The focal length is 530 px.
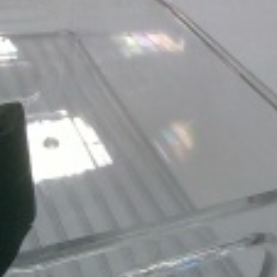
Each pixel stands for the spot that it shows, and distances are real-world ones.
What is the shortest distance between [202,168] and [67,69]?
0.433 ft

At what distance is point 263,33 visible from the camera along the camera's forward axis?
0.41 m

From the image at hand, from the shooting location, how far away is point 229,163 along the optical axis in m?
0.20

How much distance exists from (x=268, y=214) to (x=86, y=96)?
0.18m

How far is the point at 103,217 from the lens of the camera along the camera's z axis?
9.04 inches

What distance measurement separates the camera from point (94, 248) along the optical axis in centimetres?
11.8

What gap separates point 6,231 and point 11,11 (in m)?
0.28

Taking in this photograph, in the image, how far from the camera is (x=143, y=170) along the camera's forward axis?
0.25m

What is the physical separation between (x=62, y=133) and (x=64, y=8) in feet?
0.38

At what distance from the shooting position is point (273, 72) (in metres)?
0.35

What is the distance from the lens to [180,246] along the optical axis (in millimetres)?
131

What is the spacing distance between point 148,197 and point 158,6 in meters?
0.09

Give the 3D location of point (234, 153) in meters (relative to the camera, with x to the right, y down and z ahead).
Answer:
(0.036, 0.005, 0.195)

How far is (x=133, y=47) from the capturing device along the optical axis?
0.27m

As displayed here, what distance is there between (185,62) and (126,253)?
112 mm

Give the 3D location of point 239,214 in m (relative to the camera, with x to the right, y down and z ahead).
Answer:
(0.025, 0.019, 0.131)

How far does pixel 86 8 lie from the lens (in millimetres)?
325

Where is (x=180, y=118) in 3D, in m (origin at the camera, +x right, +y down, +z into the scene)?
(0.019, -0.009, 0.233)
